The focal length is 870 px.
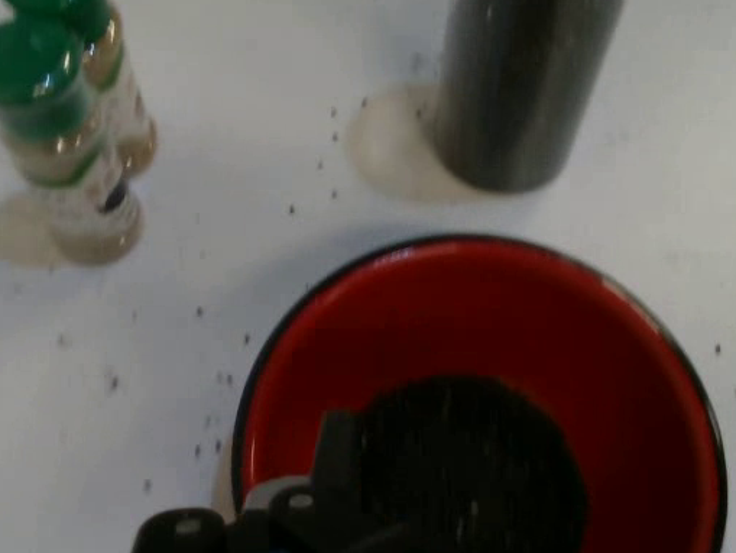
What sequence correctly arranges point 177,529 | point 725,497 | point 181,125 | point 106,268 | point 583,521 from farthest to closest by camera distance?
1. point 181,125
2. point 106,268
3. point 583,521
4. point 725,497
5. point 177,529

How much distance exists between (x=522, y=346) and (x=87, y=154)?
180mm

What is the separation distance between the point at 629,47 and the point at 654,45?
12 millimetres

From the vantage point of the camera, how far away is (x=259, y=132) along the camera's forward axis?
414 millimetres

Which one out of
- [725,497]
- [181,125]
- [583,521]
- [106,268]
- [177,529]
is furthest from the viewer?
[181,125]

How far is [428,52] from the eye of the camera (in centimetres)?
43.8

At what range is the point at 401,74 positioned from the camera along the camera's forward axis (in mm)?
432

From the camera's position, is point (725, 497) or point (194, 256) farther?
point (194, 256)

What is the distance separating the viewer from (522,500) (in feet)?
1.076

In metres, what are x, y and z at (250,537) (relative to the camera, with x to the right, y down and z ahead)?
(-0.017, 0.038, 0.129)

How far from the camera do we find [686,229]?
38.9cm

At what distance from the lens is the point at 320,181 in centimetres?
40.1

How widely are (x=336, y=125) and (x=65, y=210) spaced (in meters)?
0.132

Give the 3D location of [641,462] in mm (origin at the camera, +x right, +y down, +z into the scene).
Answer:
(97, 66, 310)

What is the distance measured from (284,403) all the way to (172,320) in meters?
0.086

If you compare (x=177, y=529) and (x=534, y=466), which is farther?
(x=534, y=466)

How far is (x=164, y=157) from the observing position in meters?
0.407

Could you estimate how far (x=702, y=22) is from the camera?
0.447 m

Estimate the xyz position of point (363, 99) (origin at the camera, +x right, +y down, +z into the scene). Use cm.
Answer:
(-0.2, -8.6, 42.4)

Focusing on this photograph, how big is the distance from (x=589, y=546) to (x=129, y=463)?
175 millimetres

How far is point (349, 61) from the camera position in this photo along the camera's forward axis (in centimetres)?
43.5

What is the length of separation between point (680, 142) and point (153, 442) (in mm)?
272

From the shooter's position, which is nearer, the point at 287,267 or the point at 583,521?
the point at 583,521
